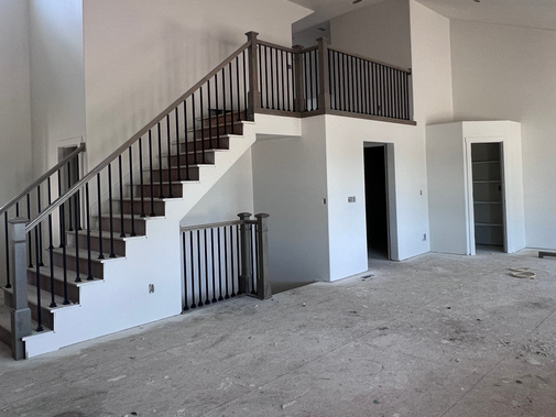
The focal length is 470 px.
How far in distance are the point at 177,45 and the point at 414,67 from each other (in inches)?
164

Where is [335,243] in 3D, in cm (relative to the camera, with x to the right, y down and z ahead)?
(86, 48, 677)

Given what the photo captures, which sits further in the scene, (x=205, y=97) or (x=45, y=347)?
(x=205, y=97)

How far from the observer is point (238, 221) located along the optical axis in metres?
6.12

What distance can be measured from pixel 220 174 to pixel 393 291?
2.64 metres

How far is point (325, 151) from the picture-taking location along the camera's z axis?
258 inches

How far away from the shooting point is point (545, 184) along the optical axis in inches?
314

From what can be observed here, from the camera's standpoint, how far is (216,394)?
3438 millimetres

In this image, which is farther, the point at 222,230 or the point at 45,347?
the point at 222,230

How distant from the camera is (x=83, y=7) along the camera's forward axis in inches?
238

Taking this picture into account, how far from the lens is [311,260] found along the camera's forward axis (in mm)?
7020

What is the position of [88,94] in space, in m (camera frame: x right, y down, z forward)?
(-2.43, -1.52, 6.16)

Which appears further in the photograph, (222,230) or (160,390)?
(222,230)

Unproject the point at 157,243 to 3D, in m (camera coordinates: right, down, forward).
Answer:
(-1.25, 0.35, 5.16)

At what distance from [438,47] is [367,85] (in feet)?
7.44

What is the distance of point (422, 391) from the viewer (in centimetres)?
326

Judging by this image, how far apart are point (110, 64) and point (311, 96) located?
10.7ft

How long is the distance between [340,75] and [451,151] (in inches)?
101

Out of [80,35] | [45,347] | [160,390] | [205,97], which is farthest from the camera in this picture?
[205,97]

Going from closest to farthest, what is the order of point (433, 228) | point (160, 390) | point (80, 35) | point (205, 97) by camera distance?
point (160, 390)
point (80, 35)
point (205, 97)
point (433, 228)

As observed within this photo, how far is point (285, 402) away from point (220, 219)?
4445 mm

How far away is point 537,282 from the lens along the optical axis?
6024mm

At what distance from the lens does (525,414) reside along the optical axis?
287cm
